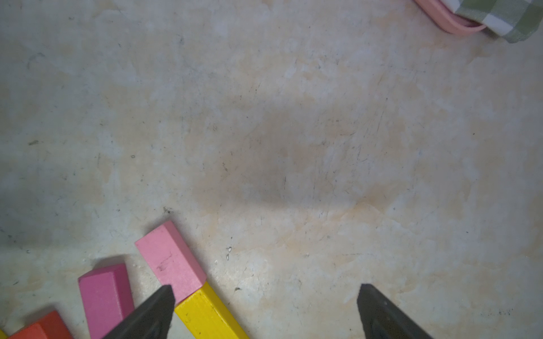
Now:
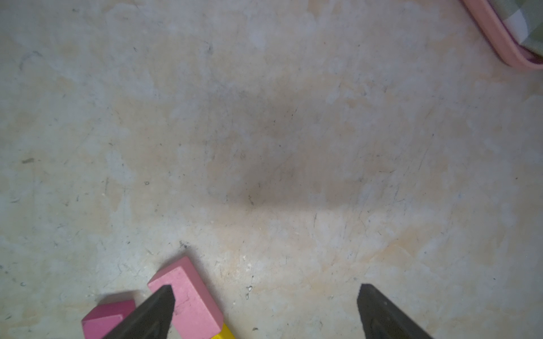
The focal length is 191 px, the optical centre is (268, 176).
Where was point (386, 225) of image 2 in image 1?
[353, 184]
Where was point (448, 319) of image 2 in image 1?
[426, 275]
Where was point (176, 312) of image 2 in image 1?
[161, 268]
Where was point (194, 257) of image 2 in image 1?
[177, 221]
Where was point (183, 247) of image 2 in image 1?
[167, 213]
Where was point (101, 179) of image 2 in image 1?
[94, 155]
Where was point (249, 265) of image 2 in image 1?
[228, 227]
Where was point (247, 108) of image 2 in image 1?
[215, 87]
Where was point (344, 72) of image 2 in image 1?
[299, 50]
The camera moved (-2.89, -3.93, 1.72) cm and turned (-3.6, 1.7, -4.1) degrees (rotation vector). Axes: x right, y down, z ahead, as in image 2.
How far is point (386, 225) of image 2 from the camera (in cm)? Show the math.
Same point in image 1: (353, 184)
Lens distortion: small
With the camera's turn undone = (353, 184) rotated by (3.6, -1.7, 4.1) degrees = (346, 178)
Disparity in y = 178 − 225 = -47 px
Pixels from centre = 178 − 176 = 2 px
Depth = (focal length × move down − pixels from centre × move ahead) / disparity = (191 × (-3.93) − 2 × 1.72) / (-47) = (-750.63 − 3.44) / (-47) = -754.07 / (-47) = 16.0 cm
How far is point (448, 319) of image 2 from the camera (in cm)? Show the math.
Same point in image 1: (426, 275)
Lens distortion: small, but non-square pixels can throw off triangulation
Depth ≈ 18.9 cm
